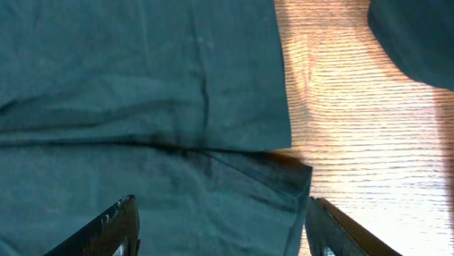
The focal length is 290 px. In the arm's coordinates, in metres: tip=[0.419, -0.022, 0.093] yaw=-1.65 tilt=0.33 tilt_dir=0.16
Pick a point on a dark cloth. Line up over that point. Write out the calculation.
Dark cloth: at (442, 12)
Going straight down, the gripper lands at: (241, 141)
Offset right in the image: about 0.108 m
Offset up in the image: about 0.078 m
Image right, in the arm's axes = (cos(yaw), sin(yaw)) = (cos(-1.65), sin(-1.65)) = (-0.079, -0.997)
Image up, in the arm's axes = (-sin(yaw), cos(yaw)) = (0.997, -0.079)
Move = offset right * image right + offset up * image up = 0.108 * (-0.079, -0.997) + 0.078 * (0.997, -0.079) = (0.069, -0.114) m
Goal = tip + move = (0.419, -0.022) + (0.069, -0.114) = (0.488, -0.136) m
Length of the move = sqrt(0.069^2 + (-0.114)^2) = 0.133 m
Lined up before moving (within 0.02 m)? 0.133 >= 0.02, so no
